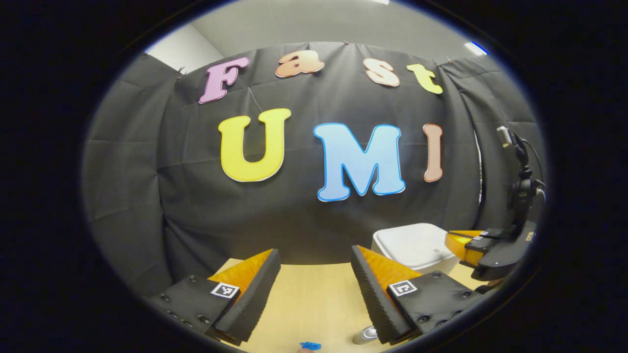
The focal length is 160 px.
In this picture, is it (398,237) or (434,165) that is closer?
(398,237)

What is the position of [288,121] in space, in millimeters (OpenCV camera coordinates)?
(-106, -279, 595)

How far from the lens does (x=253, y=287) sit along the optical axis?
7.2cm

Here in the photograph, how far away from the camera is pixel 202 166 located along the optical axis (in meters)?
0.60

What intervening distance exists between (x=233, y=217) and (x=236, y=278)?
62.1 centimetres

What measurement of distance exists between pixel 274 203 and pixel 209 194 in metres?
0.32

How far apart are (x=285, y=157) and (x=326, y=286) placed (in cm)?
61.2

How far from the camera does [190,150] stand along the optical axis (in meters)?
0.60

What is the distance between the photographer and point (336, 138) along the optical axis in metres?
0.59

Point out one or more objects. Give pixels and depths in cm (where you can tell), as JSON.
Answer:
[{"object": "bin", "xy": [412, 244], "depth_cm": 32.9}, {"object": "pop can", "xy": [366, 335]}, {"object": "crumpled paper", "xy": [310, 345]}, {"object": "black stand", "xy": [520, 181]}]

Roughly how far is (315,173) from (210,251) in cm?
73.2

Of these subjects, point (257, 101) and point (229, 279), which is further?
point (257, 101)

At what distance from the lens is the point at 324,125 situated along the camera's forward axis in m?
0.59

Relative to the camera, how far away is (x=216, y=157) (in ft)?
1.97

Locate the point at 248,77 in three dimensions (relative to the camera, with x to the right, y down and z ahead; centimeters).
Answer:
(-33.9, -61.2, 59.1)

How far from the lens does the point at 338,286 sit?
0.49 metres

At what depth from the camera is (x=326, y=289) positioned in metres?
0.47

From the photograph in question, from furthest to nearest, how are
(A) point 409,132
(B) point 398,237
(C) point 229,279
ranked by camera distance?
(A) point 409,132
(B) point 398,237
(C) point 229,279
